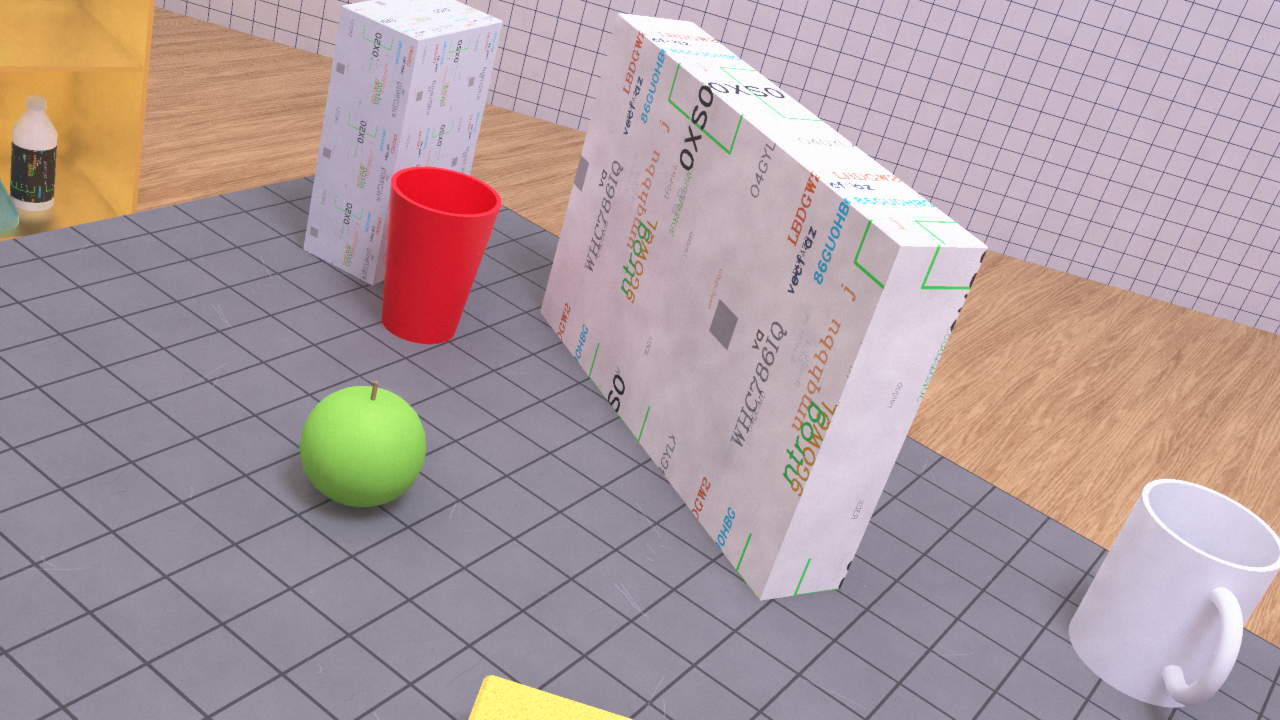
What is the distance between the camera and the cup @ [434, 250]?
791mm.
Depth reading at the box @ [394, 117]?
823mm.
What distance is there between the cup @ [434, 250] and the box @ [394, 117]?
95mm.
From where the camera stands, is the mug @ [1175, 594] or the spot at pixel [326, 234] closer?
The mug @ [1175, 594].
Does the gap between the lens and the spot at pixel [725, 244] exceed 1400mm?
No.
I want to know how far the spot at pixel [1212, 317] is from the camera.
3228mm.
